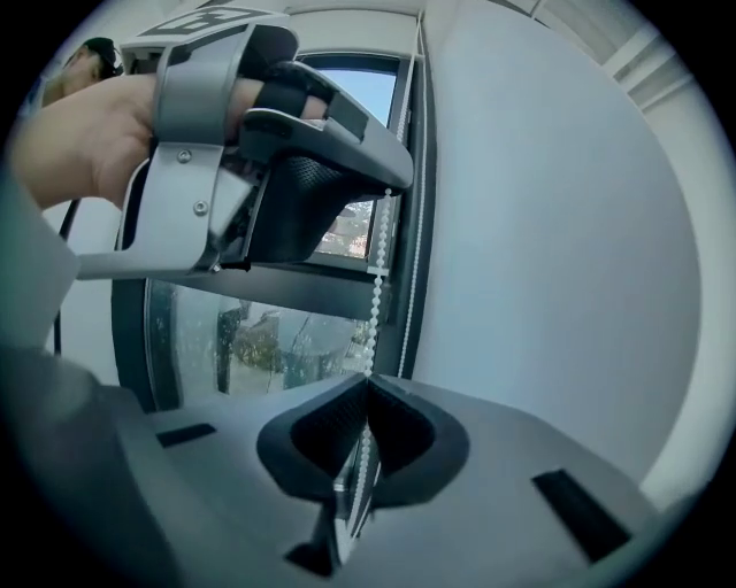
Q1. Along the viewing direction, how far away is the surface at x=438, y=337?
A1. about 6.9 inches

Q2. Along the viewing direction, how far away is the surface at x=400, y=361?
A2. about 8.5 inches

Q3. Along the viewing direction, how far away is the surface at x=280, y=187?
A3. about 3.9 inches

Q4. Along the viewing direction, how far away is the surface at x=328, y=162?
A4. about 3.6 inches

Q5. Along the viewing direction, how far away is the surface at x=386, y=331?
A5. about 10.1 inches

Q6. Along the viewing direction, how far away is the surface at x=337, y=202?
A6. about 4.5 inches

